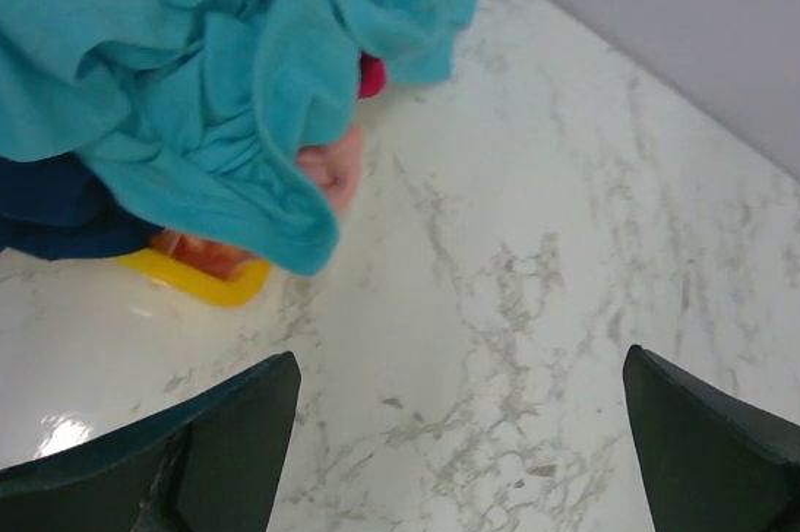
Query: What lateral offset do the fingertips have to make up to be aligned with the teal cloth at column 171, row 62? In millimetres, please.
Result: 125 millimetres to the left, more or less.
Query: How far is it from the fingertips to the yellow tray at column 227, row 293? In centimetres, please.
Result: roughly 18.2 centimetres
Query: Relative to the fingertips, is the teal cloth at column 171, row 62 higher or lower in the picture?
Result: In the picture, the teal cloth at column 171, row 62 appears higher than the fingertips.
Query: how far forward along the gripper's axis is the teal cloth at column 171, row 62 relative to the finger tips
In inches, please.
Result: About 6.1 inches along the axis.
